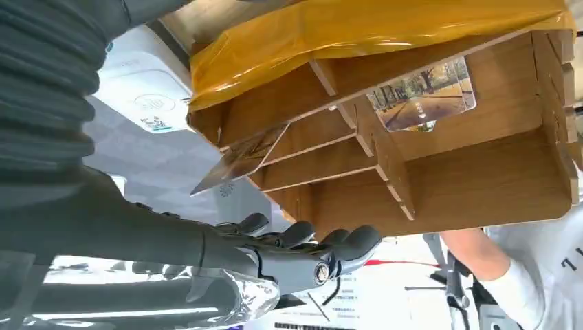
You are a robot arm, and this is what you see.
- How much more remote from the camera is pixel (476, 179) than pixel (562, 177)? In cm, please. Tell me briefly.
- By about 3.1 centimeters.
